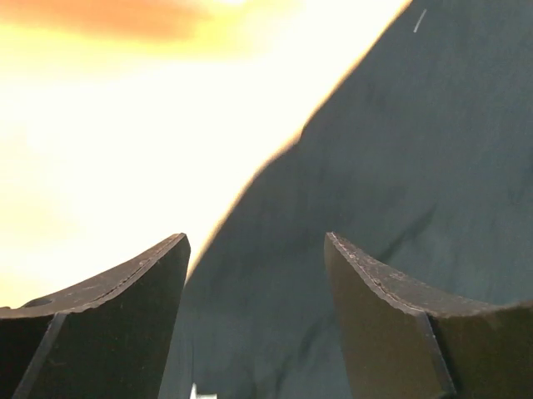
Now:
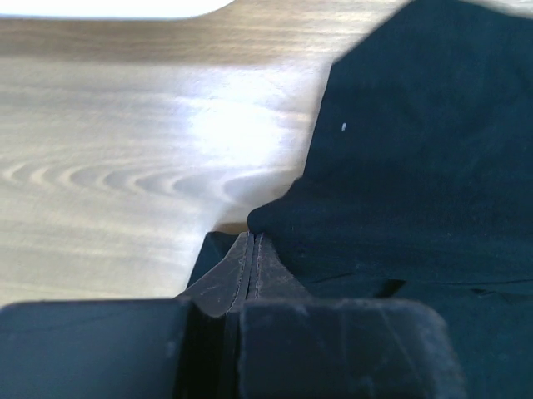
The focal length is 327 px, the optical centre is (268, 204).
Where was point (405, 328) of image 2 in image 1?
on the gripper
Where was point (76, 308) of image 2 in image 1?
on the gripper
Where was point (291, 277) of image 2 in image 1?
on the gripper
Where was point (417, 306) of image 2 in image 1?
on the gripper
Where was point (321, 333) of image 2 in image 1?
on the gripper
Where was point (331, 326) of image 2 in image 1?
on the gripper
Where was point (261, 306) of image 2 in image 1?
on the gripper
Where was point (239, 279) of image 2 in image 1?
on the gripper
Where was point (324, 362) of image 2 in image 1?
on the gripper
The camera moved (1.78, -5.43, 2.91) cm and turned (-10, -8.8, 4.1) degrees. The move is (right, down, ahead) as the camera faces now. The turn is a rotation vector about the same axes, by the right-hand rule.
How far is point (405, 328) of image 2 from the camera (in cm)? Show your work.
Same point in image 1: it moves with the camera, so can't triangulate
Estimated depth ≈ 3.2 cm
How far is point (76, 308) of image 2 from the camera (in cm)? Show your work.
Same point in image 1: it moves with the camera, so can't triangulate
Estimated depth ≈ 3.4 cm
